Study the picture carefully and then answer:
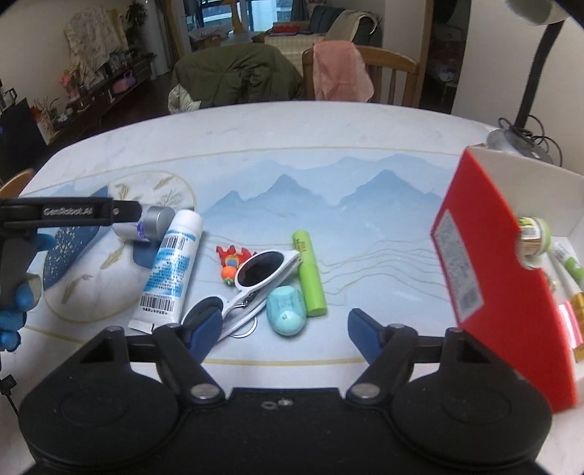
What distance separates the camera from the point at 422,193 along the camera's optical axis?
0.30m

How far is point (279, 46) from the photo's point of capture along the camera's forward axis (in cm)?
183.2

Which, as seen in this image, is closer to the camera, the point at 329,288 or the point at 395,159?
the point at 329,288

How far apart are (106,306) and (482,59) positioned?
1155mm

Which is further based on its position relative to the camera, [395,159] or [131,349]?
[395,159]

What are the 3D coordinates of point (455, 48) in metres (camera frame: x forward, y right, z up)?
(2.318, 2.228, 2.664)

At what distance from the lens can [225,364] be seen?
7.61 inches

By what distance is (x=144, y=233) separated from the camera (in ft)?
0.81

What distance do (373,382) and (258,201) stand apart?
26.1cm

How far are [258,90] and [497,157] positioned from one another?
3.358ft

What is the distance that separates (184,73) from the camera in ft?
2.97

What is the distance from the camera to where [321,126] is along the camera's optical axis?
1.329 feet

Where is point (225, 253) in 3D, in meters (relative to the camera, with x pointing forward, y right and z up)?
(0.240, -0.055, -0.003)

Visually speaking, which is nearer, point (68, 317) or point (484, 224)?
point (484, 224)

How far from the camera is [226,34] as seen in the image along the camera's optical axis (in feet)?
8.62

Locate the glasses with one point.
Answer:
[248,281]

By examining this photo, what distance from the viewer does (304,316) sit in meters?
0.20

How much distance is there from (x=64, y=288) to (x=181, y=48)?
4.78 meters
